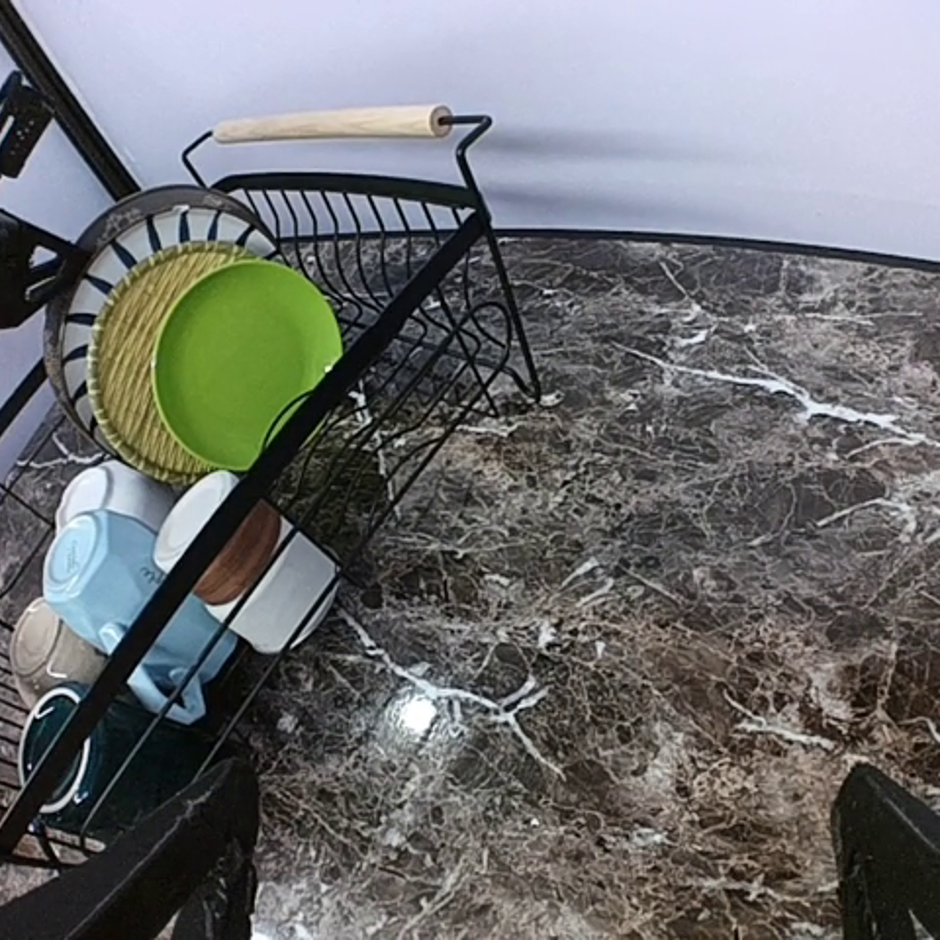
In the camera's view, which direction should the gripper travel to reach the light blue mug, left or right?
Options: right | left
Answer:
left
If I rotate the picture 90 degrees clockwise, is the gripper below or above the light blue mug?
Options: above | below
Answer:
below
